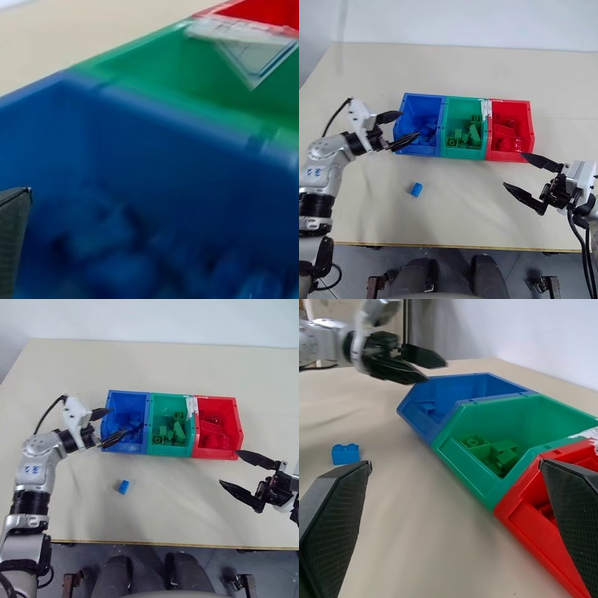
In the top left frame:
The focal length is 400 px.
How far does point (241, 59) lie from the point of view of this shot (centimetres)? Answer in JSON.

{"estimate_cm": 27.5}

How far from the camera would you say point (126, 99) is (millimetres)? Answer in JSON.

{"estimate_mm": 196}

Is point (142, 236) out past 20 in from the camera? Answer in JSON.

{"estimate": false}

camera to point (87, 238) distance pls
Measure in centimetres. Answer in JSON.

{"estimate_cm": 20.5}

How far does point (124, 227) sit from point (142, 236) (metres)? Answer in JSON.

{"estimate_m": 0.011}

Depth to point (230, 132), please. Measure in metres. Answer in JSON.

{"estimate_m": 0.165}

